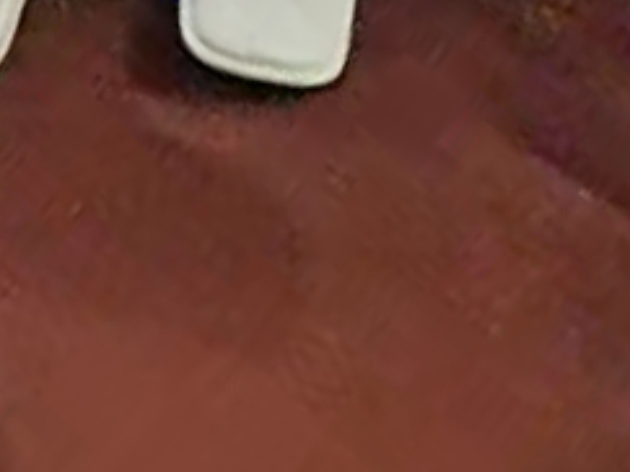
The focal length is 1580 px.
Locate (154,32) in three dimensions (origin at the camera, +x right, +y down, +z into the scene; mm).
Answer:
(-74, -93, 721)

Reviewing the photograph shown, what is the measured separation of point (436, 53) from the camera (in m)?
0.72

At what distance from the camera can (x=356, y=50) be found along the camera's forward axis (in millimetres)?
731

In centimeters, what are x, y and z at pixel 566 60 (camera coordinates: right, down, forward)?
(11.3, -7.9, 71.8)

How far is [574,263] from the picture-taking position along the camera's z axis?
61.6 cm

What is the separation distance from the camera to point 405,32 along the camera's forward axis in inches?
29.06

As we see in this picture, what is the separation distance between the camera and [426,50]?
0.72 m

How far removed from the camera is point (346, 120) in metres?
0.69

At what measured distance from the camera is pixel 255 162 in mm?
675

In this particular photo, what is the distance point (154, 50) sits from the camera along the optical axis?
0.71 metres

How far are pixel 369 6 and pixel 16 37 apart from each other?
0.17m

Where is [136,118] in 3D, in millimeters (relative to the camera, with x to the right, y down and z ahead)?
(-79, -52, 694)

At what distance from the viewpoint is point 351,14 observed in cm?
74.8
